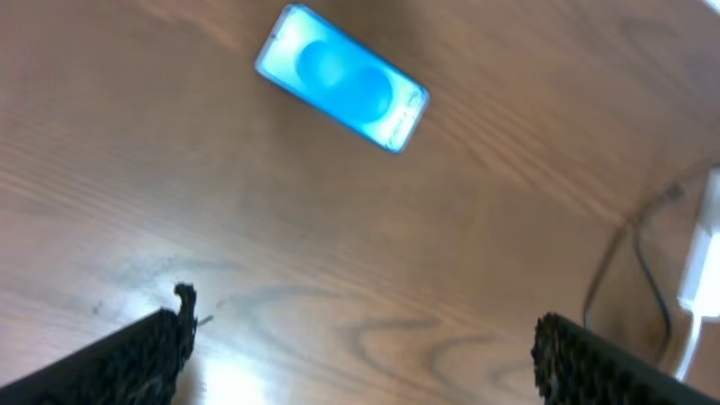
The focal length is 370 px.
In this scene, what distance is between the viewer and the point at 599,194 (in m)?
0.47

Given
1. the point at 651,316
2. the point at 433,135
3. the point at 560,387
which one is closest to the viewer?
the point at 560,387

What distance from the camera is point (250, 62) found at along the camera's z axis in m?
0.33

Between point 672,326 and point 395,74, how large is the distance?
54.4cm

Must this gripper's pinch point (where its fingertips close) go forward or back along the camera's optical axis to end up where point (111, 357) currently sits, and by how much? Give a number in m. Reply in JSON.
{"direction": "back", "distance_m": 0.025}

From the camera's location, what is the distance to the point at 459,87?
0.40 metres

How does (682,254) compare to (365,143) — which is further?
(682,254)

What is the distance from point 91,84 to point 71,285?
6.46 inches

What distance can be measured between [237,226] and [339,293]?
11.9cm

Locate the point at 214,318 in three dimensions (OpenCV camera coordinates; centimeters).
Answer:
(-13.6, 10.6, 33.3)

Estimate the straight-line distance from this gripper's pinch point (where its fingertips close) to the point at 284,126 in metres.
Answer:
0.28

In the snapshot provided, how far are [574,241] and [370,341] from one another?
28.9 cm

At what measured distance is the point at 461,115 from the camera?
400 millimetres

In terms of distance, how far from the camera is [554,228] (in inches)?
17.70

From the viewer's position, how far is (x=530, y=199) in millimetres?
435

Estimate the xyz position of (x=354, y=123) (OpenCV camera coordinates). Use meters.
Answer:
(-0.008, -0.078, 0.356)

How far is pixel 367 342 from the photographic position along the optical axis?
38.0 centimetres

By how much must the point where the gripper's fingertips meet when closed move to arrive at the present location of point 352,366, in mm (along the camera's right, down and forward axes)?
(-10, 135, 282)

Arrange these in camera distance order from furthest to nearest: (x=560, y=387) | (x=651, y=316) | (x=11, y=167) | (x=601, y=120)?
(x=651, y=316) → (x=601, y=120) → (x=11, y=167) → (x=560, y=387)

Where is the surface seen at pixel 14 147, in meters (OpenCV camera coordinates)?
(-0.269, -0.042, 0.279)

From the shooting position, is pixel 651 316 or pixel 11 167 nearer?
pixel 11 167

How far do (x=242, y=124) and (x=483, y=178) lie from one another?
26.2 cm

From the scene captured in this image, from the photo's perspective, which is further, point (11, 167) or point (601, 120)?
point (601, 120)

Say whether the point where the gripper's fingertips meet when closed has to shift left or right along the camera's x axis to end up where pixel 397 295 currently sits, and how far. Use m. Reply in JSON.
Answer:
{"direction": "right", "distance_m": 0.038}

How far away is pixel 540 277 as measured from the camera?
0.45 meters

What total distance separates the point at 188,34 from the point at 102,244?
0.19m

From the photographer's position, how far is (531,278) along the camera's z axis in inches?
17.41
